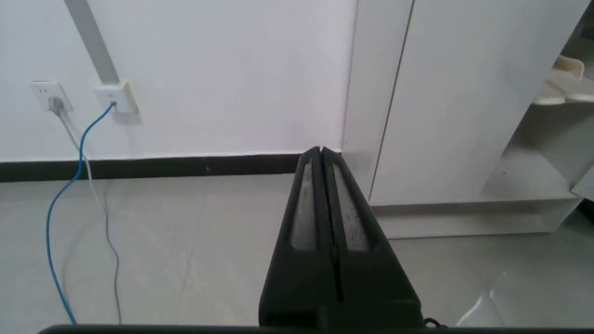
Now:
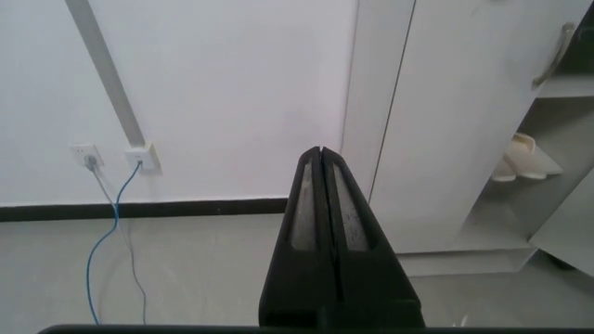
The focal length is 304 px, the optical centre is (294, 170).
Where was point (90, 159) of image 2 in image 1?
[55, 101]
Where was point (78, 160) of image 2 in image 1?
[41, 102]
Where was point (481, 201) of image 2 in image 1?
[509, 151]
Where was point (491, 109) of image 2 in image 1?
out of view
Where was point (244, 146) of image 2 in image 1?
[234, 85]
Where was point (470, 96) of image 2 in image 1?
out of view
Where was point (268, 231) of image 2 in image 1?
[263, 192]
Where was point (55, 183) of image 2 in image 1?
[16, 133]
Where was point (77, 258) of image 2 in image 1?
[42, 221]
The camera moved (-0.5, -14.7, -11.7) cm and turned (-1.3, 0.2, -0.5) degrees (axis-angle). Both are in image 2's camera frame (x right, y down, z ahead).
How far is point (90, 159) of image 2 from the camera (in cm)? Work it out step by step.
Same point in image 1: (55, 101)
Lens distortion: small
With the camera's turn undone = (55, 101) rotated by (1.3, -0.2, 0.5) degrees = (53, 91)
Parallax in y = 91 - 159 = -68 px
Pixels from centre = 91 - 170 = -79 px
Depth = (focal length · move down - pixels from centre · move ahead) / parallax = (304 · (-14.7) - (-79) · (-11.7)) / (-68) = (-4468.8 - 924.3) / (-68) = -5393.1 / (-68) = 79.3 cm
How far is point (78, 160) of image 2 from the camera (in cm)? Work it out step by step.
Same point in image 1: (41, 102)
Lens distortion: small
With the camera's turn undone = (41, 102) rotated by (1.3, -0.2, 0.5) degrees = (38, 92)
Parallax in y = 92 - 160 = -68 px
Pixels from centre = 92 - 170 = -78 px
Depth = (focal length · move down - pixels from centre · move ahead) / parallax = (304 · (-14.7) - (-78) · (-11.7)) / (-68) = (-4468.8 - 912.6) / (-68) = -5381.4 / (-68) = 79.1 cm
